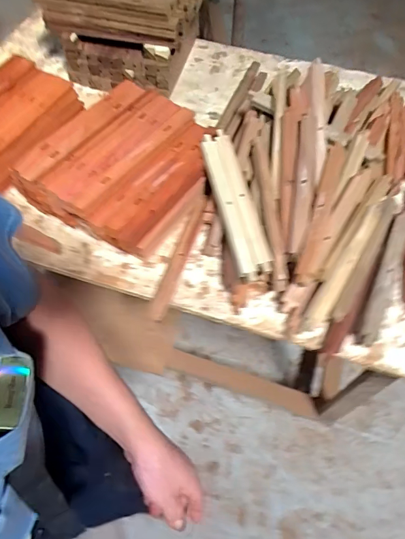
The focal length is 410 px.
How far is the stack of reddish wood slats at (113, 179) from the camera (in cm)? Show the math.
Endpoints: (165, 97), (70, 225)
Real size ≈ 31.5 cm
Size in pixels = √((165 − 70)² + (225 − 97)²) = 159 px
Distance = focal length × real size / size in pixels = 410 × 31.5 / 159 = 81.2 cm
